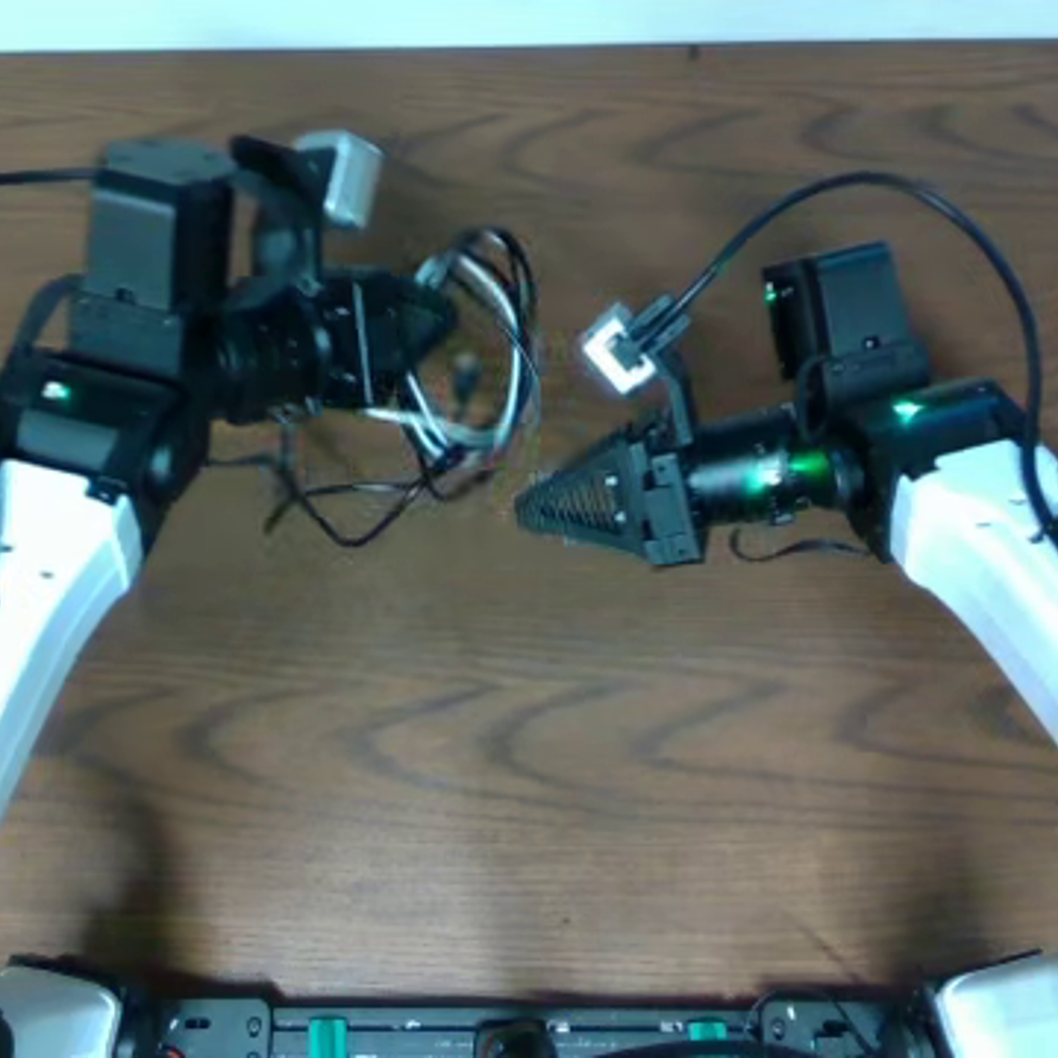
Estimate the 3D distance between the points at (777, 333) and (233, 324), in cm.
27.5
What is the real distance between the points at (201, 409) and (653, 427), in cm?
27.0
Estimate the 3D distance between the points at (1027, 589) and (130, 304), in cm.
36.9
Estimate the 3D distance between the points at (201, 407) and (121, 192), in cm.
9.0
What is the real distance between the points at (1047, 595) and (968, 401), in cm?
12.1
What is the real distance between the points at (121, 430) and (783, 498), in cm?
34.6
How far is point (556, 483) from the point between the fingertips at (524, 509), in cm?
2.9
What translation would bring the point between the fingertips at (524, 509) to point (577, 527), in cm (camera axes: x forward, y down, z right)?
-1.6, 1.0, 2.8
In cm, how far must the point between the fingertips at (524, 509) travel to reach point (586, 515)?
3.5
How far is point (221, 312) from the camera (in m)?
0.61
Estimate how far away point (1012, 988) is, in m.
0.60
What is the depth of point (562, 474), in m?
0.73
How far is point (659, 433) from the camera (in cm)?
71.4
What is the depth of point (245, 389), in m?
0.61
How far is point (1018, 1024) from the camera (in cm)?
60.2
